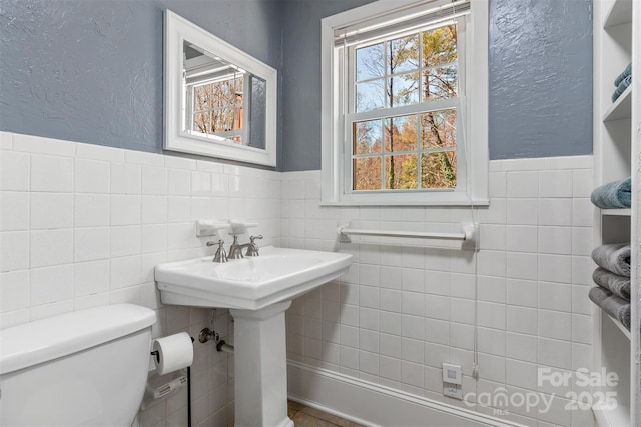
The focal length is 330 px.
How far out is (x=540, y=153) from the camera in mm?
1294

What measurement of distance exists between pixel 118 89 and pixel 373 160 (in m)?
1.18

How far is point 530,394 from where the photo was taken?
1.32 m

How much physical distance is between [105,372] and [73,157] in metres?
0.66

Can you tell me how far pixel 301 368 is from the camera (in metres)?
1.84

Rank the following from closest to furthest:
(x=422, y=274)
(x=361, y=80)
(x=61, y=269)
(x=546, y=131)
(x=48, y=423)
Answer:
(x=48, y=423), (x=61, y=269), (x=546, y=131), (x=422, y=274), (x=361, y=80)

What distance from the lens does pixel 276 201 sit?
1.90 metres

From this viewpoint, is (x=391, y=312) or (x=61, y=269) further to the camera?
(x=391, y=312)

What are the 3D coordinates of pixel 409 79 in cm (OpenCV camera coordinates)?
(45, -69, 166)

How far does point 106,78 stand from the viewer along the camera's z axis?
3.66 feet

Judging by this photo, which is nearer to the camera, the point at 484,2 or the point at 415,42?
the point at 484,2

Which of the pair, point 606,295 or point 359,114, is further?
point 359,114

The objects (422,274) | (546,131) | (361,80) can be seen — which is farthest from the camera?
(361,80)

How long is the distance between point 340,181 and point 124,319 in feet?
3.93

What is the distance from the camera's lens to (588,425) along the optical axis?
1.23m

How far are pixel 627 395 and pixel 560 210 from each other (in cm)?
68

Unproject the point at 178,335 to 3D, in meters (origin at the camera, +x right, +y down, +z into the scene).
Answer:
(-0.51, 0.44, 1.17)

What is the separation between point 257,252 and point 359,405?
0.94m

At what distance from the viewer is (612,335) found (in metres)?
1.15

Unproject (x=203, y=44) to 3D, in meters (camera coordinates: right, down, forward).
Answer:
(-0.51, -0.75, 1.43)

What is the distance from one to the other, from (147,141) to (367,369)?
4.78 ft

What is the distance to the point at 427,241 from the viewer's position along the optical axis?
151cm

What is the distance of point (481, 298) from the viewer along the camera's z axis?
140 cm
